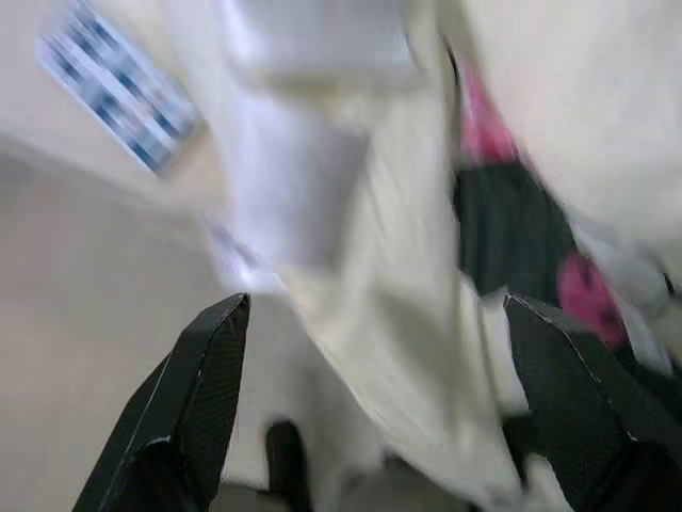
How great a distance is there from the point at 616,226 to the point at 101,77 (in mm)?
399

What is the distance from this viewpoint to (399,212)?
159mm

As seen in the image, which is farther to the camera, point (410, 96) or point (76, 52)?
point (76, 52)

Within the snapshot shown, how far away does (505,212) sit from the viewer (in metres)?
0.17

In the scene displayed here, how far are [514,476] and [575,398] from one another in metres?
0.11

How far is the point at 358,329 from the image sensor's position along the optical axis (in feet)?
0.54

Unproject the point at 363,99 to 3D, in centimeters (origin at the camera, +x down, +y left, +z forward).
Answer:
(-5.1, -0.7, 14.7)

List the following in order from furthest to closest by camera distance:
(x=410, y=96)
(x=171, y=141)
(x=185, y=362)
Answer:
(x=171, y=141) → (x=410, y=96) → (x=185, y=362)

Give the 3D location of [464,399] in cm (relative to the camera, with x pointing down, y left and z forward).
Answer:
(5.9, -4.7, 16.6)

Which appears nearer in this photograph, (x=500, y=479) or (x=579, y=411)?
(x=579, y=411)

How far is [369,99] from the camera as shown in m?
0.15

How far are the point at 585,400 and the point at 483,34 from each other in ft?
0.63

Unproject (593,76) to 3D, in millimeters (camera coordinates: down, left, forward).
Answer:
(-77, -111, 190)

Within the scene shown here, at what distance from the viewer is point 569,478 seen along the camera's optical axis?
80 mm

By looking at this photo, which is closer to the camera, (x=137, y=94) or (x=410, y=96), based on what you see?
(x=410, y=96)

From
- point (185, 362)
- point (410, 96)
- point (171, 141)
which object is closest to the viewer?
point (185, 362)

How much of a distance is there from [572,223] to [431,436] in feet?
0.36

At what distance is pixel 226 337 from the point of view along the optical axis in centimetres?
9.1

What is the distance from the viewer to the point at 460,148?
0.566 feet

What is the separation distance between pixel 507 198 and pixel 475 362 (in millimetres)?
66

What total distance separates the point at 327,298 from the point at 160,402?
98 mm

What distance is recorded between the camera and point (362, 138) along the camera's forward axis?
15.0 cm

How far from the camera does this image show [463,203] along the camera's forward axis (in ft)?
0.55
